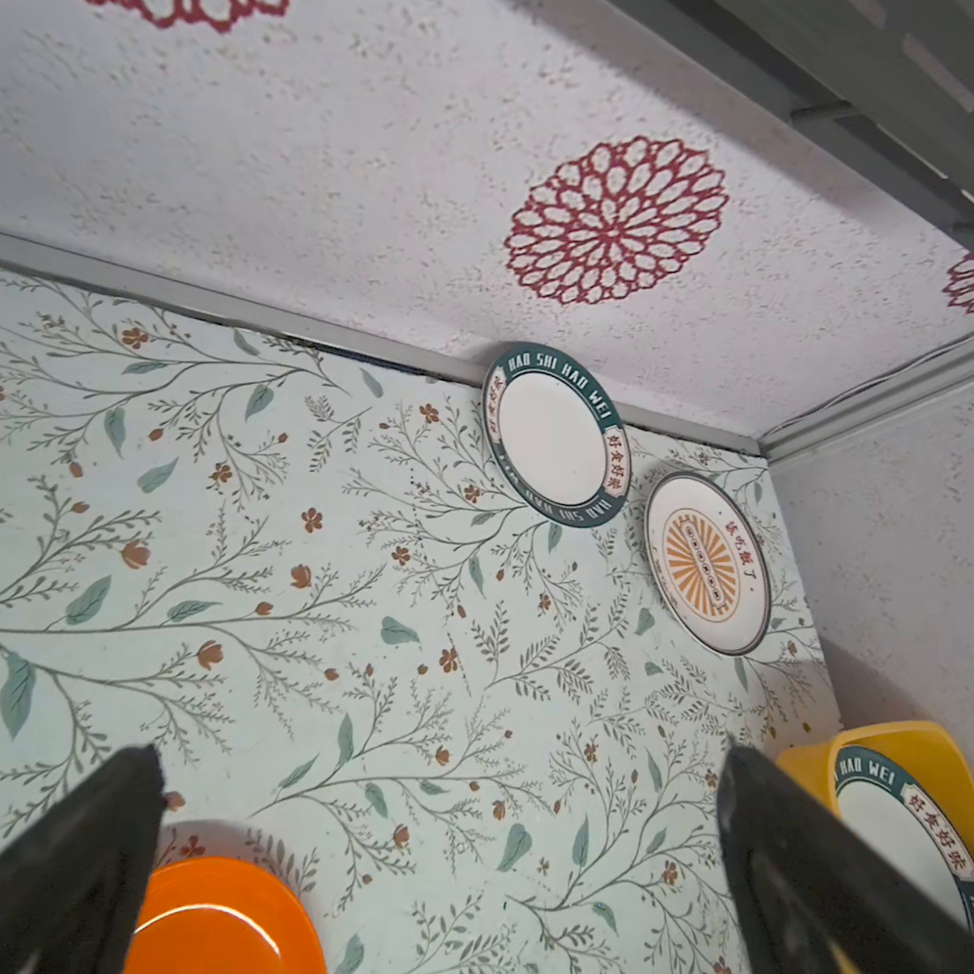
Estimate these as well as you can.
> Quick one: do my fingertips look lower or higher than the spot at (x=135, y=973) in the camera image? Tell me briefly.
In the camera image, the fingertips appear higher than the spot at (x=135, y=973).
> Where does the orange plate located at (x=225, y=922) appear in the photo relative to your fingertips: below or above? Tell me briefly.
The orange plate located at (x=225, y=922) appears below the fingertips in the photo.
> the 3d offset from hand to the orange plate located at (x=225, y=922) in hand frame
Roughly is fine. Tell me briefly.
111 millimetres to the left, 270 millimetres down and 116 millimetres forward, relative to the hand.
